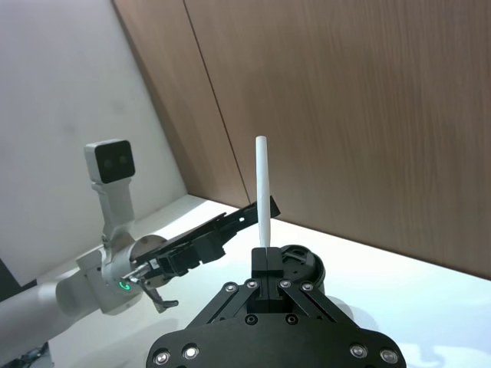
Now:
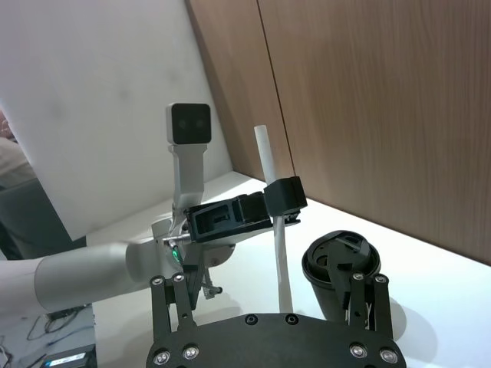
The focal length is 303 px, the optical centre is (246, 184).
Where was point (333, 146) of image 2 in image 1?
[278, 166]
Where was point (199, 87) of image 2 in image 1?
[147, 115]
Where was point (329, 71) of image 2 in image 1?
[266, 99]
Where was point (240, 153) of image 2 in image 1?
[193, 177]
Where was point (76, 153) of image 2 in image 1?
[19, 193]
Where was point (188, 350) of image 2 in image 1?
on the gripper
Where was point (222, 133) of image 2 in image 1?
[173, 157]
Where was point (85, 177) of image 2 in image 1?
[31, 217]
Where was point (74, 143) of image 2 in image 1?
[15, 183]
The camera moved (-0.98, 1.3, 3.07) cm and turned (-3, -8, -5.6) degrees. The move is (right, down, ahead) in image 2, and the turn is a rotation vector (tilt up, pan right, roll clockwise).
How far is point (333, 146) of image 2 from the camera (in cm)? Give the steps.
Same point in image 1: (278, 166)
Lens distortion: small
Without the rotation = (278, 166) rotated by (3, 8, 5.6) degrees = (324, 155)
Parallax in x = 324 − 333 = -9 px, too small to triangulate
Depth by eye ≈ 57.9 cm
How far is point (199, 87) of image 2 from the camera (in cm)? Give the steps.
Same point in image 1: (147, 115)
Lens distortion: small
Without the rotation = (147, 115) rotated by (3, 8, 5.6) degrees = (199, 94)
Parallax in y = 94 − 87 = 7 px, too small to triangulate
Depth by eye ≈ 93.5 cm
